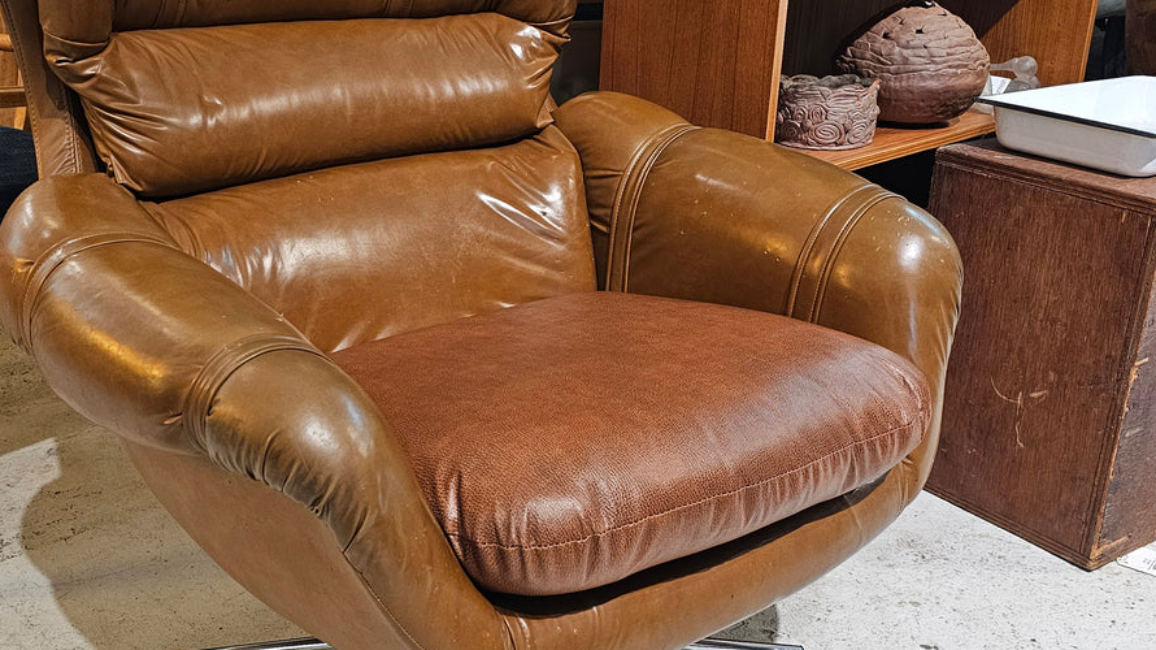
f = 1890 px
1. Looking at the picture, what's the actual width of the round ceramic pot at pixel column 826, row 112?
0.14 meters
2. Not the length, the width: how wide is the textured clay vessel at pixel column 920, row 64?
0.21 meters
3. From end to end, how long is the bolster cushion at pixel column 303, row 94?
0.56 meters
